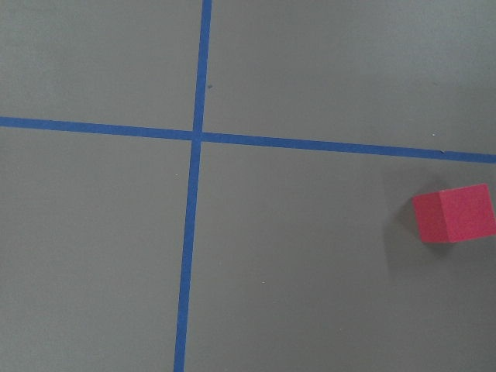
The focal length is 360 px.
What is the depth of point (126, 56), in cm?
38.4
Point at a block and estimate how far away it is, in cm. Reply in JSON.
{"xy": [453, 215], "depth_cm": 33.6}
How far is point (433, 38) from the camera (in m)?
0.41
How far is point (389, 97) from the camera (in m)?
0.40
